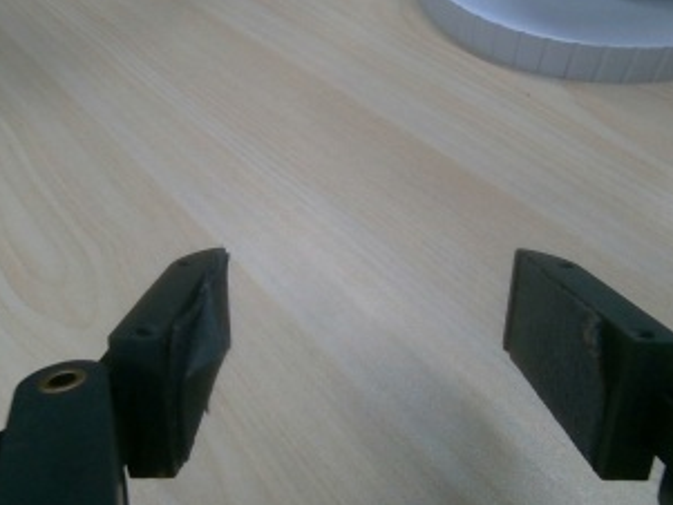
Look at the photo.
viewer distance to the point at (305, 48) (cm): 21.9
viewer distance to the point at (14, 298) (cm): 16.1
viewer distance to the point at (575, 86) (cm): 19.0
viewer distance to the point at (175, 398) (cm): 6.7
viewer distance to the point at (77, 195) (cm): 18.4
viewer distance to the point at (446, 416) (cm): 12.8
